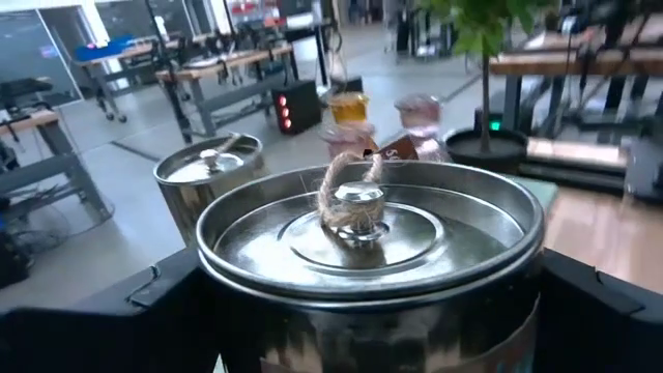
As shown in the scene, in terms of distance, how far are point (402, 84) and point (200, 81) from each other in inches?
94.13

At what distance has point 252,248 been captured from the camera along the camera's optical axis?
8.8 cm

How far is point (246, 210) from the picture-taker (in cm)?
10.4

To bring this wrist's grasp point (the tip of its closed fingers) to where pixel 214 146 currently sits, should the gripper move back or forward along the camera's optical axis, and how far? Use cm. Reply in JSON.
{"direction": "forward", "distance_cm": 16.7}

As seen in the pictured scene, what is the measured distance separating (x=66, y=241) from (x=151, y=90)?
3.564m

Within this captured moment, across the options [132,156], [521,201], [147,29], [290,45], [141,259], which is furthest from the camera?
[147,29]

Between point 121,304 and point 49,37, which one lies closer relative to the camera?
point 121,304

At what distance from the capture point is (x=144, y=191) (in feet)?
10.360

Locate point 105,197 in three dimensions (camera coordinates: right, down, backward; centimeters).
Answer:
(-217.1, 7.3, -315.1)

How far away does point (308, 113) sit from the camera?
3673 millimetres

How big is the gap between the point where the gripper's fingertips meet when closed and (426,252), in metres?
0.032

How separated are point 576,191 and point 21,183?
3.261 metres

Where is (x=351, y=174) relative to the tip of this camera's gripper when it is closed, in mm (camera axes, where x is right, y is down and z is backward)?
(-4, -24, -6)

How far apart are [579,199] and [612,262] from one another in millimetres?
173

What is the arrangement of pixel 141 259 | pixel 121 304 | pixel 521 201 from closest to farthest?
pixel 121 304
pixel 521 201
pixel 141 259

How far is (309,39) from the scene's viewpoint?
4228 millimetres

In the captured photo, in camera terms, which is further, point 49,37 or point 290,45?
point 49,37

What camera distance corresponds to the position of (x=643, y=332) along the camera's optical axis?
0.175 ft

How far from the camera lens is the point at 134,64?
15.704ft

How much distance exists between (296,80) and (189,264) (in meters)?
3.931

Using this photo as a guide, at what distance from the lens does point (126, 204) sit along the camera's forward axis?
294.3 centimetres

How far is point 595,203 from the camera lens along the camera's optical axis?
55.5 cm

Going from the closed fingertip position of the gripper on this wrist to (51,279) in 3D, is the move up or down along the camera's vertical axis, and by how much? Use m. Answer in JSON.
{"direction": "down", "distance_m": 0.546}

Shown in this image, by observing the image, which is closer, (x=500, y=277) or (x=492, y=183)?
(x=500, y=277)

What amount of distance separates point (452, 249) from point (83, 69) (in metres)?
5.961

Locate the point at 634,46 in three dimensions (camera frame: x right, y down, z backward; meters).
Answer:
(1.127, -0.539, -1.248)

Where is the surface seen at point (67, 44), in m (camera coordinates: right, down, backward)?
(-3.613, -1.974, -4.501)
